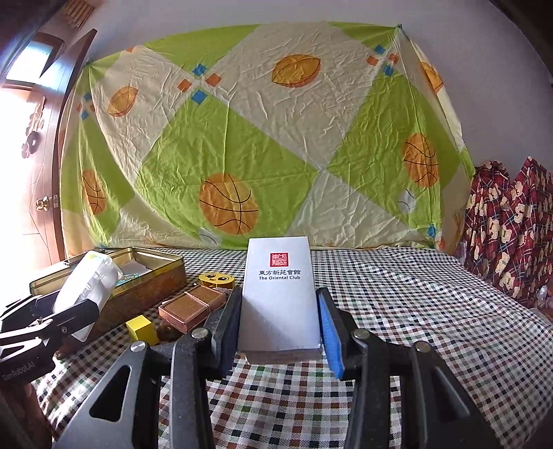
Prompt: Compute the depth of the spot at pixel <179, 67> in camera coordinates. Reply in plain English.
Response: I'd estimate 16.9 inches.

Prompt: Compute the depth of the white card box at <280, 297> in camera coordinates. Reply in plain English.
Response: I'd estimate 4.2 inches.

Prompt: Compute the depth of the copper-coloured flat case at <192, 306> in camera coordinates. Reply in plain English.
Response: I'd estimate 8.0 inches.

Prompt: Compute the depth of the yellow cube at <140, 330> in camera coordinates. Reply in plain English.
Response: I'd estimate 6.9 inches.

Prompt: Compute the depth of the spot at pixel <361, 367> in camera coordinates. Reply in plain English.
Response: I'd estimate 2.4 inches.

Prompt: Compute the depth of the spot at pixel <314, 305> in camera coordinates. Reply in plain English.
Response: I'd estimate 4.1 inches.

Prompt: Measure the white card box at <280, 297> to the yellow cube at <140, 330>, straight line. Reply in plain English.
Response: The distance is about 6.9 inches.

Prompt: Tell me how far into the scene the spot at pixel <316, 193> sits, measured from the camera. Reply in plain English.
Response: 20.2 inches.

